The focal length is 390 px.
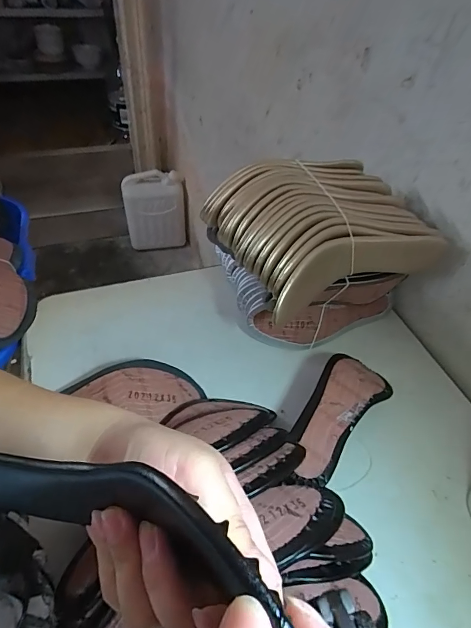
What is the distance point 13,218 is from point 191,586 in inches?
31.50

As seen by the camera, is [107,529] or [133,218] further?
[133,218]

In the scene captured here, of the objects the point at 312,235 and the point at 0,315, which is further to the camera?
the point at 0,315

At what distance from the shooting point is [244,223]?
417mm

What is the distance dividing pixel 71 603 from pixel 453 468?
38.8 centimetres

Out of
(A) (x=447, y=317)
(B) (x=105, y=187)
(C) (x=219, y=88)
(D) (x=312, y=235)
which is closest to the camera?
(D) (x=312, y=235)

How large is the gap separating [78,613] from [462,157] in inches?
21.34

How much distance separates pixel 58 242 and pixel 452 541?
6.112 feet

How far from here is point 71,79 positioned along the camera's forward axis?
2180mm

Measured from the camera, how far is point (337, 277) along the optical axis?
429 millimetres

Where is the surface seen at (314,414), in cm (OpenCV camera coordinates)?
(8.0, 10.3, 39.3)

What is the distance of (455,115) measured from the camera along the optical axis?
0.42 m

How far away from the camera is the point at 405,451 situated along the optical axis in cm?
43.6

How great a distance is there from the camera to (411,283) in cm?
54.8

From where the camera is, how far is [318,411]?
39.5 centimetres

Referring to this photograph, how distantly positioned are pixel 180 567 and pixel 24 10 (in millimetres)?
2673

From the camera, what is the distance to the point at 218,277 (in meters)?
0.61

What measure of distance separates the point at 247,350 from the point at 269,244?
194 mm

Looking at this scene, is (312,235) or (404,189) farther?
(404,189)

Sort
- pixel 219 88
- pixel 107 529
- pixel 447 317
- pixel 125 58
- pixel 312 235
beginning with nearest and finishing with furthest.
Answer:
pixel 107 529 → pixel 312 235 → pixel 447 317 → pixel 219 88 → pixel 125 58

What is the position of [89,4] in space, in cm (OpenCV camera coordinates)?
(-77.6, -164.8, 205.4)

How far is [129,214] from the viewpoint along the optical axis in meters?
1.78

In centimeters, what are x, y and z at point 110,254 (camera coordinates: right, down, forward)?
(-60.9, -29.1, 188.4)
